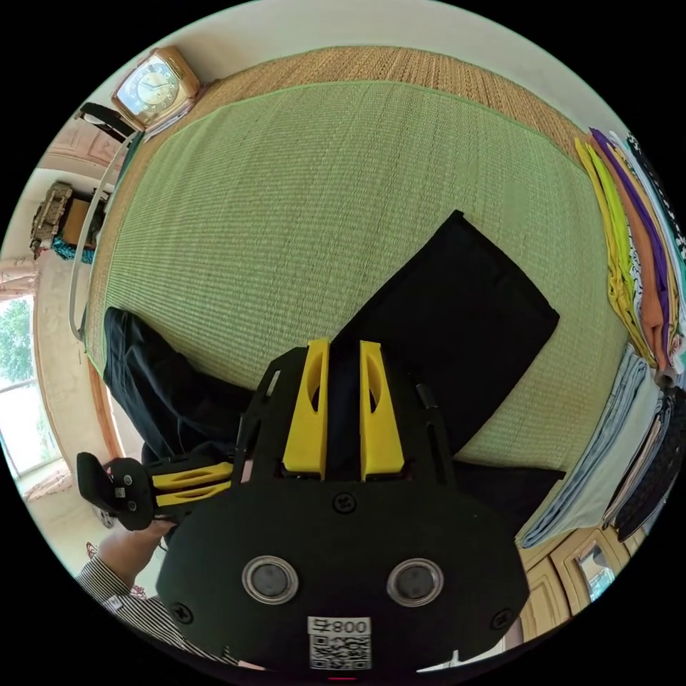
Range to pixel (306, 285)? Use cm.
14.7 centimeters
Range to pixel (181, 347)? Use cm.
17.5 centimeters
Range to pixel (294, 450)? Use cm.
6.3 centimeters
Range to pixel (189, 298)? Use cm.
16.7 centimeters
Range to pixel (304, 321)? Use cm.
15.0 centimeters
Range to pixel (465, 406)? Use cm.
13.7 centimeters
